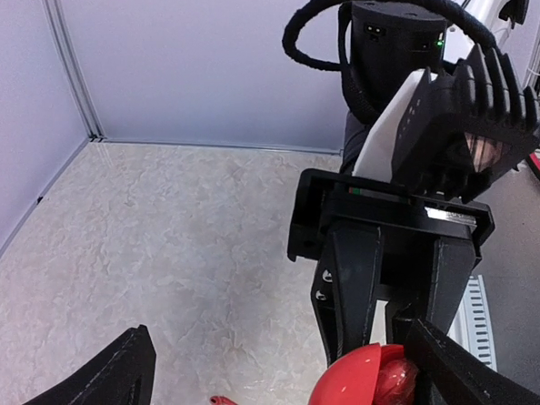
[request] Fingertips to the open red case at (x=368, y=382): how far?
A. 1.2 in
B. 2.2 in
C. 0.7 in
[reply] A.
